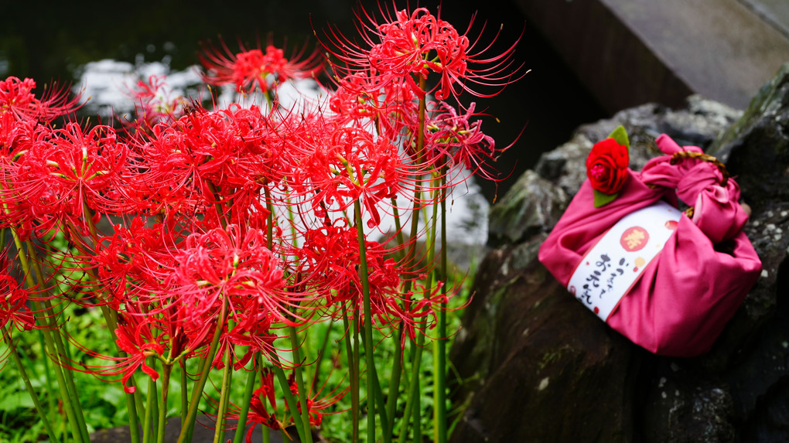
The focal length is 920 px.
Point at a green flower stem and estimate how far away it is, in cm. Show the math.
Position in the image: (60, 345)
Opposite edges: (29, 240), (87, 441)
Apparent size = sqrt((87 - 29)^2 + (441 - 240)^2) = 209 px
True size: about 15.5 cm
Distance = focal length * true size / apparent size = 920 * 15.5 / 209 = 68.2 cm
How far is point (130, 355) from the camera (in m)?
0.599
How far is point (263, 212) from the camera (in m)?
0.616
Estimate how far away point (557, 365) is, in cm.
92.2
